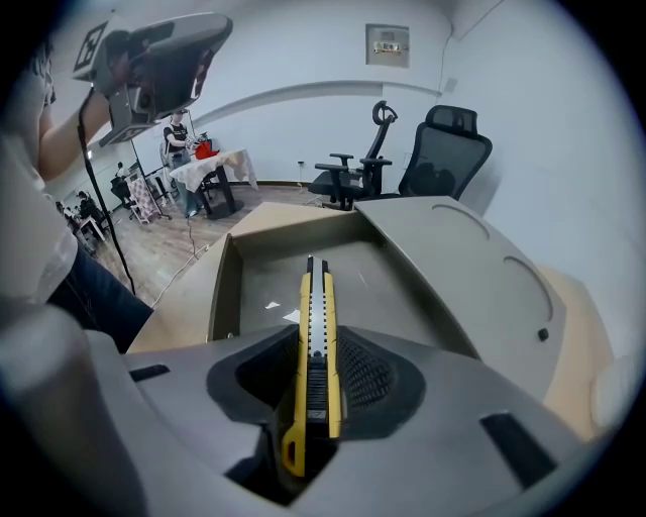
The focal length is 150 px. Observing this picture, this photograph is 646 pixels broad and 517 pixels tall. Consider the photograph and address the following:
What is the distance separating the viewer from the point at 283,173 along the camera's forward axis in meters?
2.342

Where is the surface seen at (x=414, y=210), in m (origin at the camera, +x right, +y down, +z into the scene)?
(0.110, -0.051, 0.158)

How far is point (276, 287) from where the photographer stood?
148 mm

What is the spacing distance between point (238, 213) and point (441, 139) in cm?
224.1

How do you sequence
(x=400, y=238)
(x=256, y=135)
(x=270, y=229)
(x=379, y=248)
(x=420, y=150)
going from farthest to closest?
(x=256, y=135) → (x=420, y=150) → (x=379, y=248) → (x=270, y=229) → (x=400, y=238)

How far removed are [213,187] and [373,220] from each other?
369.1cm

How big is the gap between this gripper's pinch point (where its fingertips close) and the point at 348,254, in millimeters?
93

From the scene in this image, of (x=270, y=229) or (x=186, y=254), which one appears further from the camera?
(x=186, y=254)

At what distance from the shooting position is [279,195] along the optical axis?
2232mm

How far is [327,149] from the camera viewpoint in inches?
74.61

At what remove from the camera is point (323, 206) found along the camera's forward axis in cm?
183.7

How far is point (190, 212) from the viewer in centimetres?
196.6

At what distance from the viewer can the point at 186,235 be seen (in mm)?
1591

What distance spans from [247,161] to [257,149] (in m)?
0.741

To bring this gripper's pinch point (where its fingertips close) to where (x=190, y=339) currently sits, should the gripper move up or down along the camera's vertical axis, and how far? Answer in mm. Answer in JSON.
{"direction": "down", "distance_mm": 22}

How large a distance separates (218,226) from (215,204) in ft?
2.739

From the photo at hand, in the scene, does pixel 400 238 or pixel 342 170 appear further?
pixel 342 170

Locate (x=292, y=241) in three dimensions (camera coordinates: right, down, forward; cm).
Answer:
(-3.1, -1.3, 16.8)

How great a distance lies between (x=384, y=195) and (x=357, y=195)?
0.221m

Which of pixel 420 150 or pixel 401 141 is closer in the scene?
pixel 420 150

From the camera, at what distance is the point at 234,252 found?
5.78 inches

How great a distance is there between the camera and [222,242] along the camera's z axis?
196 millimetres

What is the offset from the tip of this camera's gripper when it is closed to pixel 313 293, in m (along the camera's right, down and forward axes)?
(0.002, -0.022, 0.011)

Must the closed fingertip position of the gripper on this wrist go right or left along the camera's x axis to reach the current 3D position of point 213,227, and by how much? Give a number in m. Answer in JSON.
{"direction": "left", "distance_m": 1.331}

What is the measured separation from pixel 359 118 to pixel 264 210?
2.103 m

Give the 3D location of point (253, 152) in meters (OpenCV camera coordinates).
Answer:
(-1.121, -1.710, 2.191)

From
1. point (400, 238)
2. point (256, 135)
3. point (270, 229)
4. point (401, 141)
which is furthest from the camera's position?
point (256, 135)
